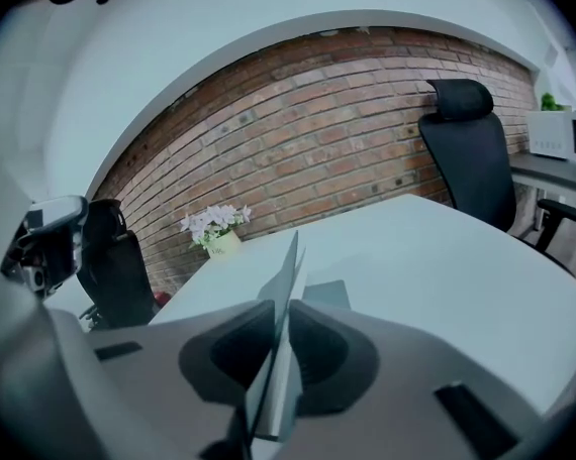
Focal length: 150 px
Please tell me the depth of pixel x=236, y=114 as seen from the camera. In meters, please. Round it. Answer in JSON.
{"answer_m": 0.47}
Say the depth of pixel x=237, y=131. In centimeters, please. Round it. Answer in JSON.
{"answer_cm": 50}
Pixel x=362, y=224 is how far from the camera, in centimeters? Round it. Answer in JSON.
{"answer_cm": 41}
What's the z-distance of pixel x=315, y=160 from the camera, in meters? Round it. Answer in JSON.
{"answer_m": 0.52}
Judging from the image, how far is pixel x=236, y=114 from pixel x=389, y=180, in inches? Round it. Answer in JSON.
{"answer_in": 25}
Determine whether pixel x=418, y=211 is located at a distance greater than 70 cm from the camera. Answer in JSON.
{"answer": false}
